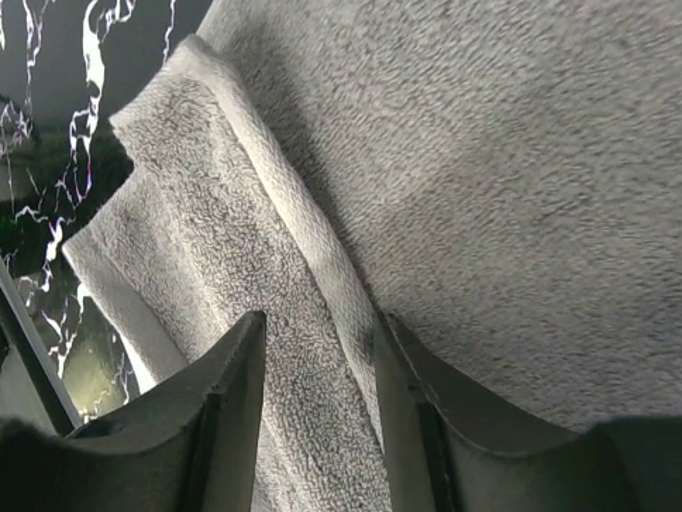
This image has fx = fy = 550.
Relative to the gripper, the grey cloth seen at column 515, row 100 is on the right.
In the gripper's forward direction, the gap from the tips to the grey cloth seen at column 515, row 100 measures 1.9 cm.
